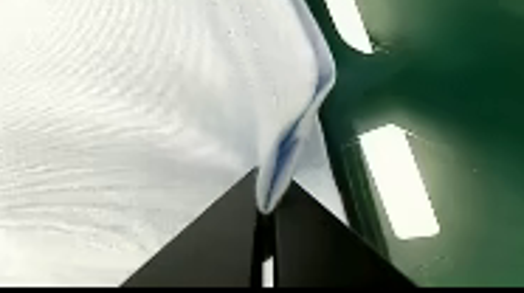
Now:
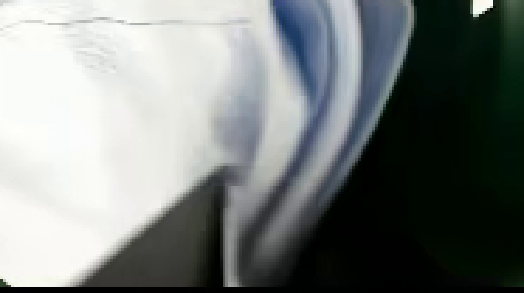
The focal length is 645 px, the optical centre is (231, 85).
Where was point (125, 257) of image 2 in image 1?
on the gripper
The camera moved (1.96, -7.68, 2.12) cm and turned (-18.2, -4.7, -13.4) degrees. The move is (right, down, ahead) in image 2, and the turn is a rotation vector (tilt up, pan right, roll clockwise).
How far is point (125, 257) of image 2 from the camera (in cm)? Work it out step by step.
Match in image 1: it moves with the camera, so can't triangulate
Depth by eye ≈ 11.4 cm
